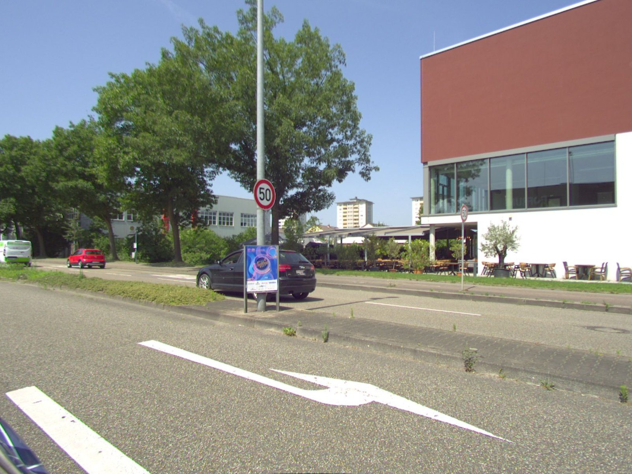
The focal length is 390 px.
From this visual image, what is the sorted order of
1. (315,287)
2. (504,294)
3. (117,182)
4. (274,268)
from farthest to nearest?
(117,182)
(504,294)
(315,287)
(274,268)

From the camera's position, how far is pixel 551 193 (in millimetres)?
33957

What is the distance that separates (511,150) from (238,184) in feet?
59.4

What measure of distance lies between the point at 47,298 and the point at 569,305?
1476 centimetres

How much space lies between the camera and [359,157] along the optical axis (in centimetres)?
2275

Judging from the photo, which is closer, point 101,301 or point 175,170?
point 101,301

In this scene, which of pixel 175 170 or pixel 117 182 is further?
pixel 117 182

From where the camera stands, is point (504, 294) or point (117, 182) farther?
point (117, 182)

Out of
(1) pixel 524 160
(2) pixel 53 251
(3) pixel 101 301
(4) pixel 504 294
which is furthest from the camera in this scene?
(2) pixel 53 251

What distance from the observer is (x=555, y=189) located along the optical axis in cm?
3375

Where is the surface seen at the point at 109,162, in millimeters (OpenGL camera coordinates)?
(-14018, 4896, -26758)

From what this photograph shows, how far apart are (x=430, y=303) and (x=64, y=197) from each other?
3589 cm

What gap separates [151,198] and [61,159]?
36.5 feet

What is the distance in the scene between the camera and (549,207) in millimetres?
21640

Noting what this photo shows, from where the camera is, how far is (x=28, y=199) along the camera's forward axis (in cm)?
5402

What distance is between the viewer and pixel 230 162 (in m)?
23.9

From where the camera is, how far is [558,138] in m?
21.4

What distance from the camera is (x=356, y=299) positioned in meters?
12.0

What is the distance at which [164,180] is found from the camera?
28.0 meters

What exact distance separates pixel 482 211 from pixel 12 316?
23134mm

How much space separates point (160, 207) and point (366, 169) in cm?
1821

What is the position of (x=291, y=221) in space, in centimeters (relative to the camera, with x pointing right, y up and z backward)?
(-164, 104, -2669)

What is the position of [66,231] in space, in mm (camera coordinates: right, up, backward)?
(-35992, 819, -56852)
